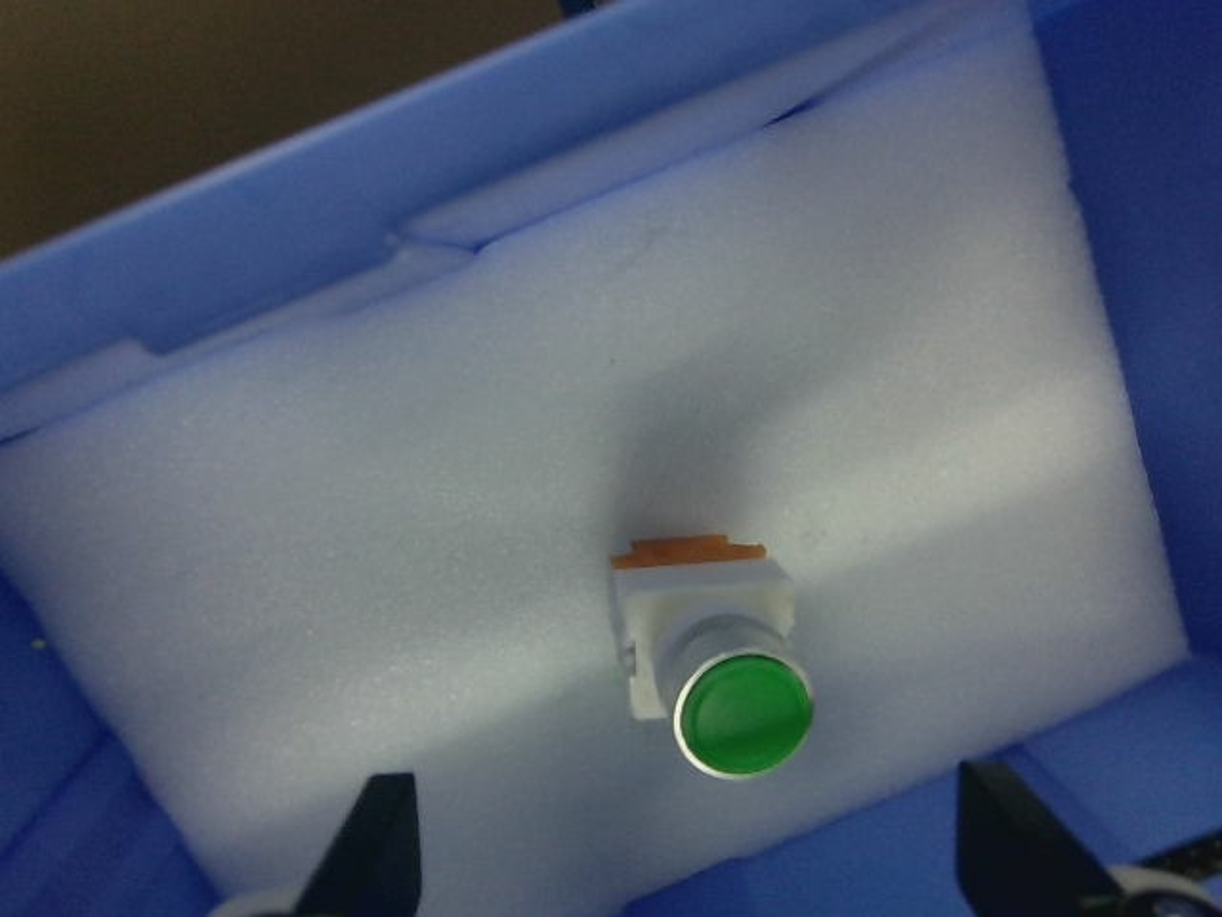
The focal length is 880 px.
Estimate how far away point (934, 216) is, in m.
0.238
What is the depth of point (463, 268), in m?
0.229
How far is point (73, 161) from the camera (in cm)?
21.5
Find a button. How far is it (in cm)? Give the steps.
Position in the image: (716, 669)
Edge pixels: (676, 716), (812, 716)
Span in the image = 812 - 676 = 136 px
Physical span ~ 2.9 cm
Distance = focal length * physical span / span in the image = 880 * 2.9 / 136 = 18.8 cm
